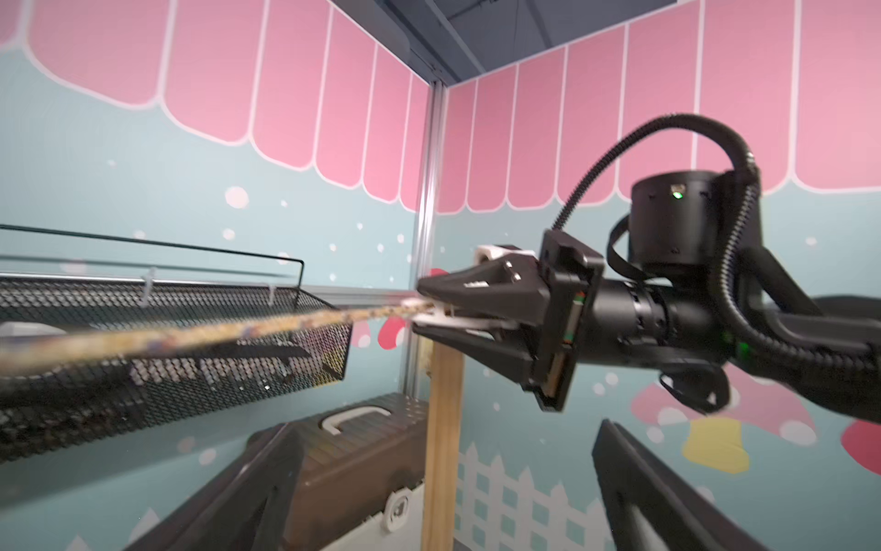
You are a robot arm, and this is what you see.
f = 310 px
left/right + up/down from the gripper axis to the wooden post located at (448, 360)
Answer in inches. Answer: Right 0.1 inches, then down 3.6 inches.
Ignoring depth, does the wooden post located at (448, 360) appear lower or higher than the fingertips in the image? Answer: Higher.
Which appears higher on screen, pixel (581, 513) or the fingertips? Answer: The fingertips.
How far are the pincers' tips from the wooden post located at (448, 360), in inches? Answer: 6.4 inches.
